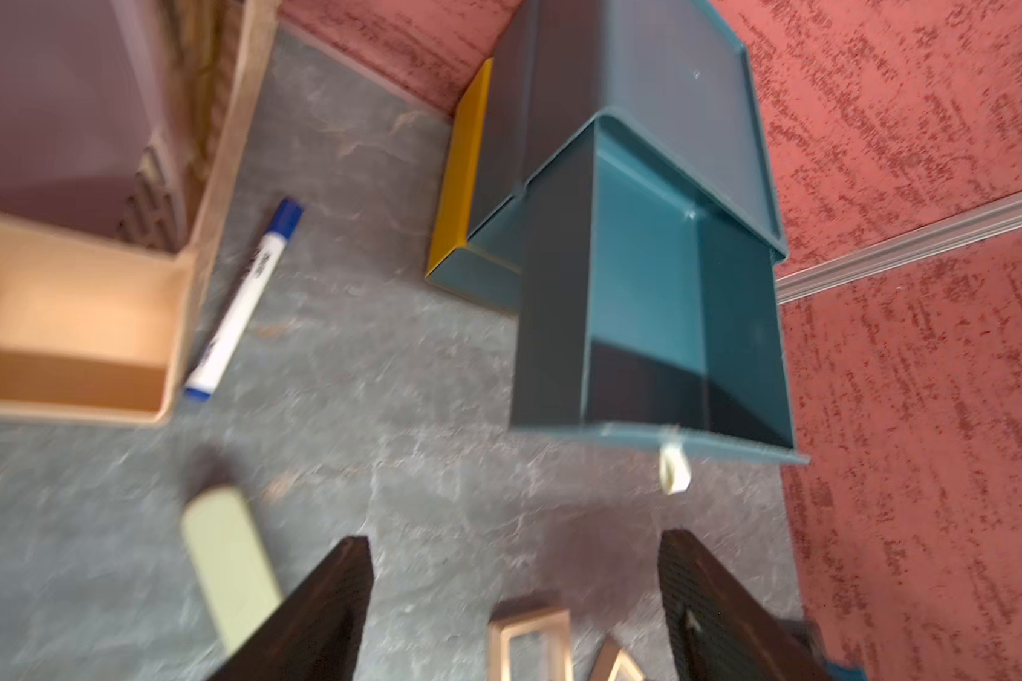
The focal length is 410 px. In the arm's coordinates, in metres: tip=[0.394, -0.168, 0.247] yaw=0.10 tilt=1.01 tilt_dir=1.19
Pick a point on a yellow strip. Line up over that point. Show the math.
Yellow strip: at (450, 235)
Spot straight below the gripper: (308, 515)
Gap right in the image ≈ 0.063 m
Gap up in the image ≈ 0.197 m
Image right, in the arm's axes = (cos(yaw), sin(yaw)) = (cos(0.10), sin(0.10)) = (0.995, 0.100)
Image up, in the arm's axes = (-sin(yaw), cos(yaw)) = (-0.100, 0.995)
Move = gap right · image right + gap up · image up = 0.063 · (0.995, 0.100) + 0.197 · (-0.100, 0.995) = (0.043, 0.202) m
New position = tip + move = (0.394, -0.168) + (0.043, 0.202) = (0.437, 0.034) m
Length of the move = √(0.043² + 0.202²) = 0.207 m
Lined up before the move (within 0.02 m)? 0.207 ≥ 0.02, so no
